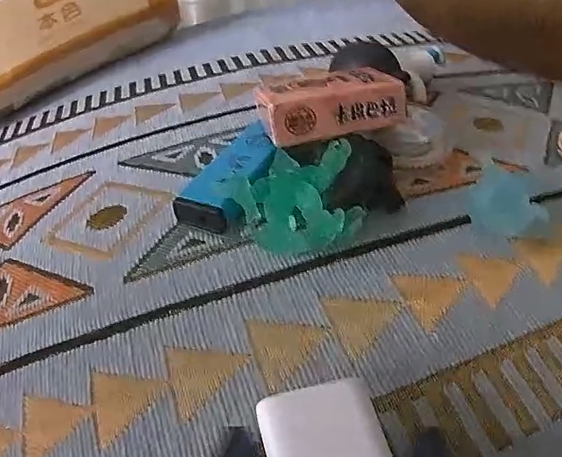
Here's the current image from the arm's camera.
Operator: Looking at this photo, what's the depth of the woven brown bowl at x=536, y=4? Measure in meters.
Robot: roughly 0.218 meters
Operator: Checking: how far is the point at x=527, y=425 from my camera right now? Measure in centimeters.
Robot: roughly 11.8 centimeters
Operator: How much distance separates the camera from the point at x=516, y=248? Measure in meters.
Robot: roughly 0.173 meters
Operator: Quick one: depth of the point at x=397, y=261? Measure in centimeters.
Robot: roughly 17.2 centimeters
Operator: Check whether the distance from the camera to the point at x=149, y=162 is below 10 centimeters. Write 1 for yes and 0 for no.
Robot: 0
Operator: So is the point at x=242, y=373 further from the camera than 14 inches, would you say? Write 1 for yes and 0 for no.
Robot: 0
